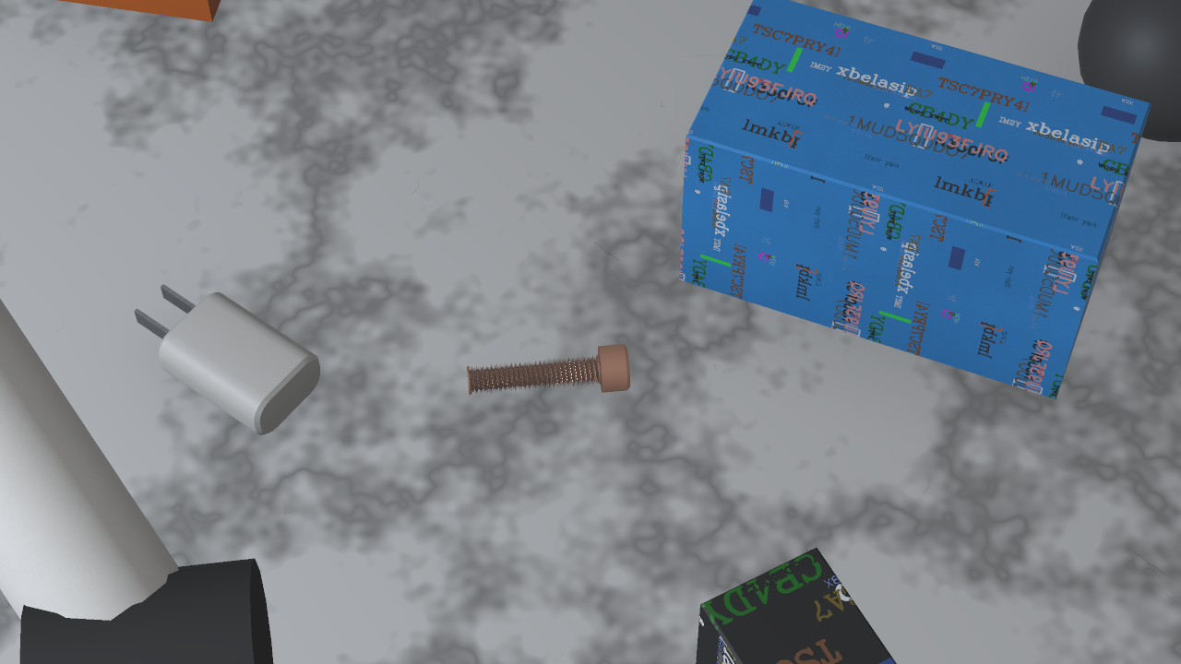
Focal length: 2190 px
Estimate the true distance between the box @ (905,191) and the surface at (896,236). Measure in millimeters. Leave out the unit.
18

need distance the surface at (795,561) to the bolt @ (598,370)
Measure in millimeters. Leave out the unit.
150

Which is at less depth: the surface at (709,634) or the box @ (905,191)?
surface at (709,634)

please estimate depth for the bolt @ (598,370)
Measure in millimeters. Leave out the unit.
722

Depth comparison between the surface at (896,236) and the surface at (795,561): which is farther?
surface at (896,236)

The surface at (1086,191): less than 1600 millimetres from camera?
Yes.

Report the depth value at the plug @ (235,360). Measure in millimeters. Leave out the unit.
715

